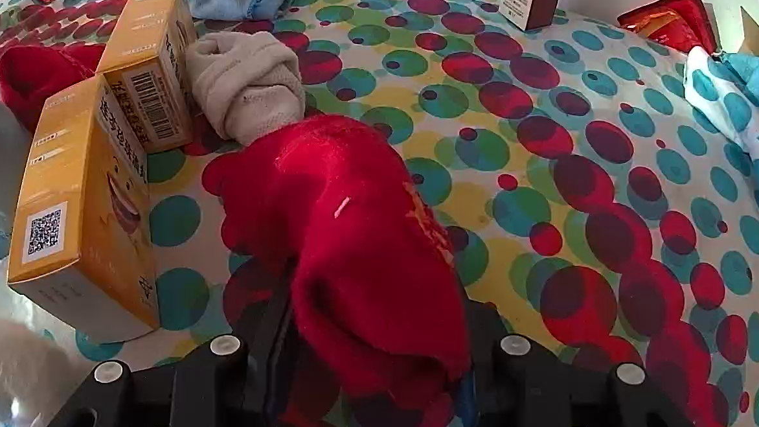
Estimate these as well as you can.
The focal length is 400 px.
Question: Not the length, the width: how wide is the red sock at pixel (387,338) (inches)?
Answer: about 1.4 inches

Question: Give me the depth of the small box at pixel (81,259). Use inches.
Answer: about 3.1 inches

